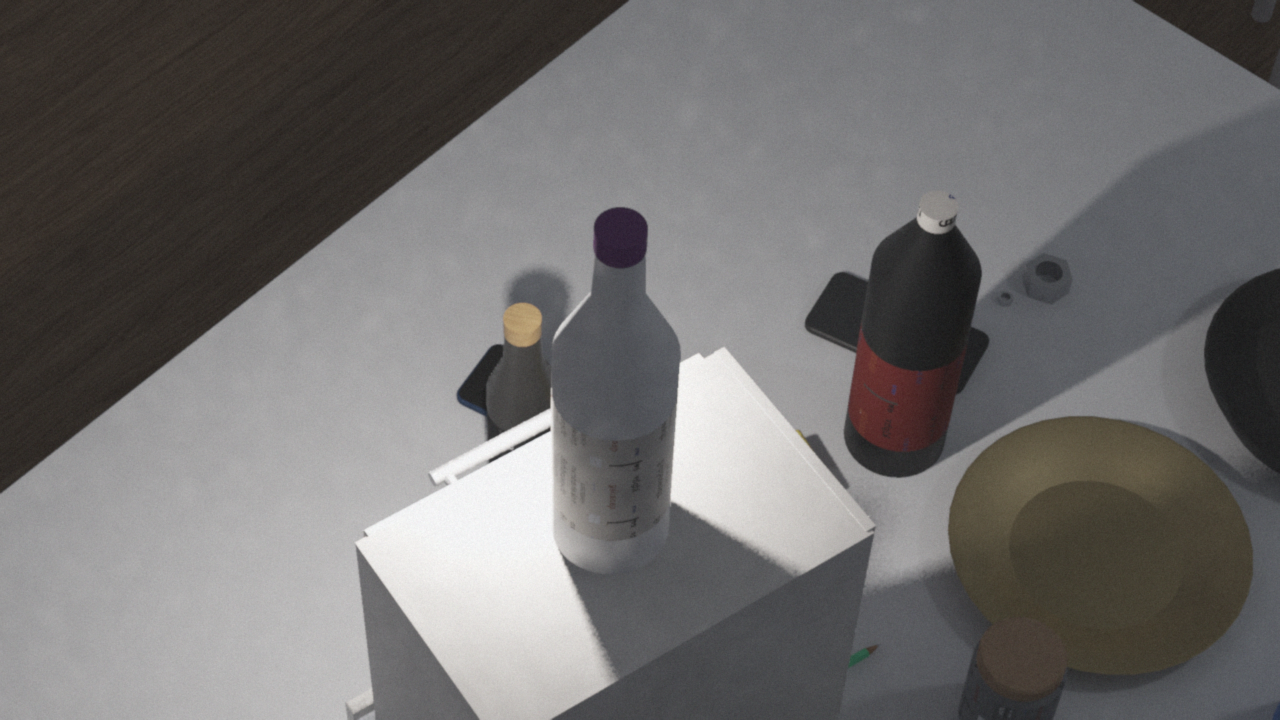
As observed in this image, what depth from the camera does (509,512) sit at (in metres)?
1.63

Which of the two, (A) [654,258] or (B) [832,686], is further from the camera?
(A) [654,258]

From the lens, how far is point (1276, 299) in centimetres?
226.2

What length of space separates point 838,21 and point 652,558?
1.00 m

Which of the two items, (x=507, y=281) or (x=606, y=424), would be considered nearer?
(x=606, y=424)

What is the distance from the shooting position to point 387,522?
5.365 feet

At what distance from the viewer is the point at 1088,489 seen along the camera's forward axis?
215.7 cm

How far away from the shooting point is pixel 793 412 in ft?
7.22

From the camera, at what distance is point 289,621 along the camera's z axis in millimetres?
2061

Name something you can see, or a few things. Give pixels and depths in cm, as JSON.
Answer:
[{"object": "plate", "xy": [1102, 542], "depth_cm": 212.5}]

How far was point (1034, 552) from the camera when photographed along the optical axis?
6.946ft

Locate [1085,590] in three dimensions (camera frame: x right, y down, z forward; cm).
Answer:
(37.0, 19.1, 209.7)

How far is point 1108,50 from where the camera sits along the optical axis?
246.8 cm

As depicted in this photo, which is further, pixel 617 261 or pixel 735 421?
pixel 735 421

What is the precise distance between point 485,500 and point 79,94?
1980 mm

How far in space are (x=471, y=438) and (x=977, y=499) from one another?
1.427 ft

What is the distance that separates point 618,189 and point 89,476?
1.820 ft

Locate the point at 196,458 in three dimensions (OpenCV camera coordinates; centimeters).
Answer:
(-37.8, 8.4, 215.3)
